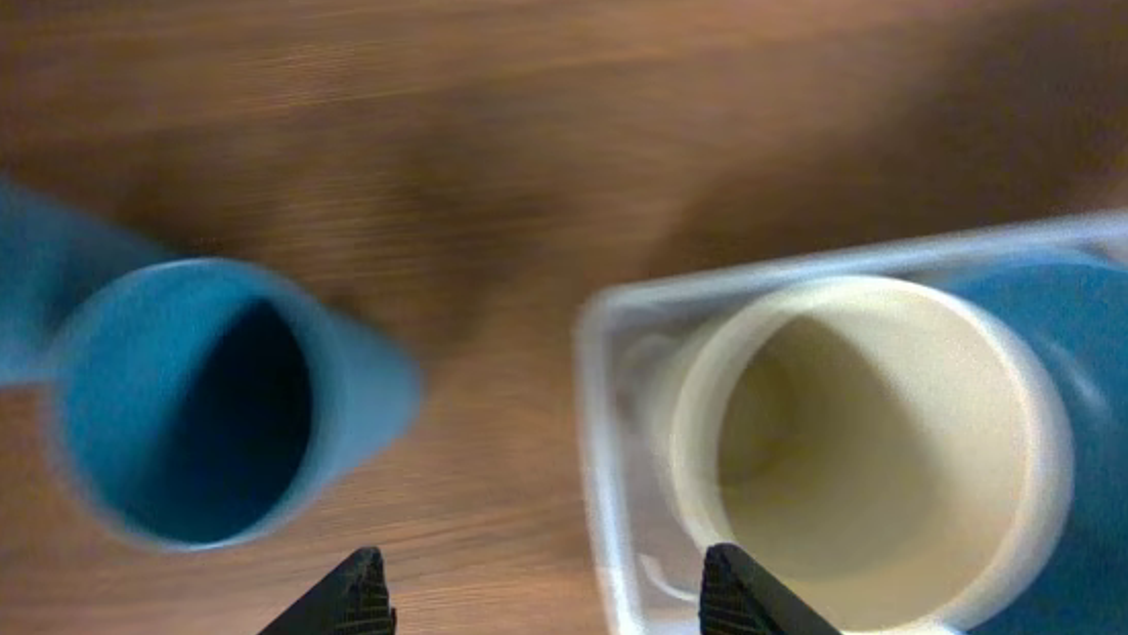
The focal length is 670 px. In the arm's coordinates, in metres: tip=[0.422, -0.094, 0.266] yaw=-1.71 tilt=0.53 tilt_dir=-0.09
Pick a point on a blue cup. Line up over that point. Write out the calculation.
Blue cup: pixel (234, 392)
Where the gripper would land: (565, 440)
Error right in the picture ≈ -0.157 m
Error up in the picture ≈ 0.024 m
Picture right, in the arm's axes = (cos(yaw), sin(yaw)) = (cos(-1.71), sin(-1.71)) = (-0.139, -0.990)
Picture up, in the arm's axes = (-sin(yaw), cos(yaw)) = (0.990, -0.139)
Move = error right · picture right + error up · picture up = -0.157 · (-0.139, -0.990) + 0.024 · (0.990, -0.139) = (0.046, 0.152) m
Goal = tip + move = (0.422, -0.094) + (0.046, 0.152) = (0.468, 0.058) m
Distance to move = √(0.046² + 0.152²) = 0.159 m
Lined up before moving (within 0.02 m)? 0.159 ≥ 0.02, so no
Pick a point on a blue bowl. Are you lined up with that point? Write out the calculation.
Blue bowl: pixel (1112, 330)
Where the gripper would land: (565, 440)
Error right in the picture ≈ 0.248 m
Error up in the picture ≈ 0.057 m
Picture right, in the arm's axes = (cos(yaw), sin(yaw)) = (cos(-1.71), sin(-1.71)) = (-0.139, -0.990)
Picture up, in the arm's axes = (-sin(yaw), cos(yaw)) = (0.990, -0.139)
Move = error right · picture right + error up · picture up = 0.248 · (-0.139, -0.990) + 0.057 · (0.990, -0.139) = (0.022, -0.253) m
Goal = tip + move = (0.422, -0.094) + (0.022, -0.253) = (0.444, -0.347) m
Distance to move = √(0.022² + (-0.253)²) = 0.254 m
Lined up (within 0.02 m)? 0.254 ≥ 0.02, so no
